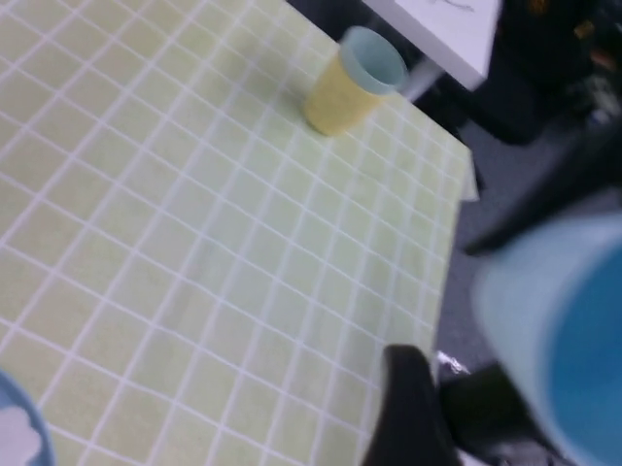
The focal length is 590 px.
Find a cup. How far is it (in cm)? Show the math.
Location: (365, 72)
Opposite edges: (327, 135), (385, 39)
Apparent size = sqrt((385 - 327)^2 + (135 - 39)^2) = 112 px
Physical size ≈ 12.7 cm
Distance from the camera = focal length * physical size / apparent size = 590 * 12.7 / 112 = 66.9 cm
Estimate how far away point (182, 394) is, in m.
0.44
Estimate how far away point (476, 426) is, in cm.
50.5
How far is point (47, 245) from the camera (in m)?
0.45
